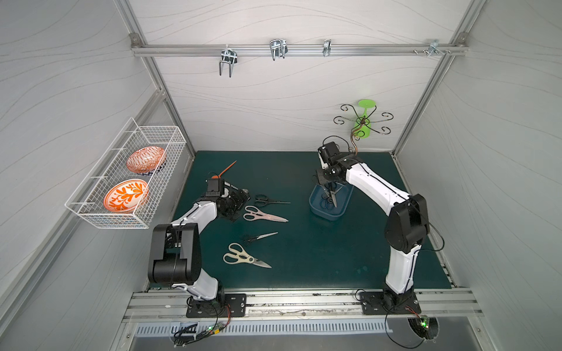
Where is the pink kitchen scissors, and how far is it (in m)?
(252, 213), 0.984 m
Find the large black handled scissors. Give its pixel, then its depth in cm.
(261, 200), 103.0 cm
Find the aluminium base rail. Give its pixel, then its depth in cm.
(143, 305), 76.3 cm
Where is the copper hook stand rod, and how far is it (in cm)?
(359, 130), 95.3 cm
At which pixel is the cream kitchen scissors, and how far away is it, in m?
(238, 254), 0.862 m
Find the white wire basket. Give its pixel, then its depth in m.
(127, 188), 0.648 m
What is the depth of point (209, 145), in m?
1.23
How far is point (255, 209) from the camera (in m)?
1.00
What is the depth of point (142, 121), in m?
0.79
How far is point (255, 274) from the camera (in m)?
0.83
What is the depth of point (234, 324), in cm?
72.1
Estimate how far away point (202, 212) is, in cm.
58.8
